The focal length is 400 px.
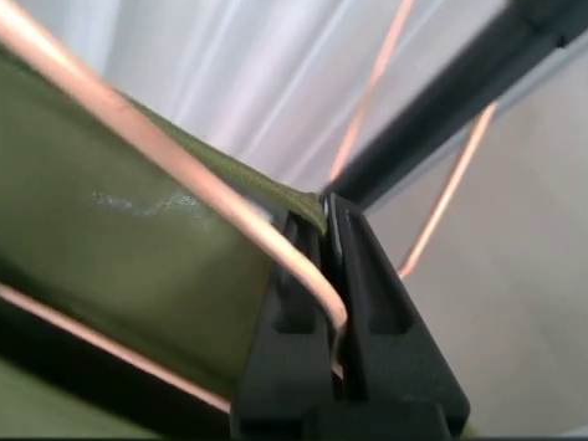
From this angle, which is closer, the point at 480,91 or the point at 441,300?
the point at 480,91

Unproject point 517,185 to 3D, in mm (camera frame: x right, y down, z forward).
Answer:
(593, -93, 1064)

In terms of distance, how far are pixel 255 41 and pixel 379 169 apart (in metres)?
0.751

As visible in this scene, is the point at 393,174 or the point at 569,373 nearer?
the point at 393,174

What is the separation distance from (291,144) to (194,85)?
1.228 feet

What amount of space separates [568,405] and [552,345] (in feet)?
0.469

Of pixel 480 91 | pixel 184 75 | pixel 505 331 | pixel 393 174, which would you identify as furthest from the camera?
pixel 505 331

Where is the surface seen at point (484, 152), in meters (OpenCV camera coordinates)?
(0.528, -0.191, 1.116)

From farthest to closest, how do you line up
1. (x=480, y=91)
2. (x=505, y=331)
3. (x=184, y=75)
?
(x=505, y=331) → (x=184, y=75) → (x=480, y=91)

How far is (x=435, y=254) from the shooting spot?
1.221 metres

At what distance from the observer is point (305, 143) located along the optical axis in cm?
118.5

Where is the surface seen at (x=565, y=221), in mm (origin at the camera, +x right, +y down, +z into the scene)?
(669, 3, 989)

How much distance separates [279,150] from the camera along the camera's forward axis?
1.175m

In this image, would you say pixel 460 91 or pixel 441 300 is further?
pixel 441 300

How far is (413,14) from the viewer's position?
88.6cm

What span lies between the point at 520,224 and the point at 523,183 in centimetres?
10.8

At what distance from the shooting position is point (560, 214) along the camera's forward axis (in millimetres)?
997

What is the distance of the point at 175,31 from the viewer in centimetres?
74.5

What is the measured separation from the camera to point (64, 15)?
2.113 feet

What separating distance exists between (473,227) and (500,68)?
1.114 m

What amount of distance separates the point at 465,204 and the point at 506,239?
147mm

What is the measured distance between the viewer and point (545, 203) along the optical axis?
3.349ft

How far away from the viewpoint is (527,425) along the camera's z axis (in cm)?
103.9
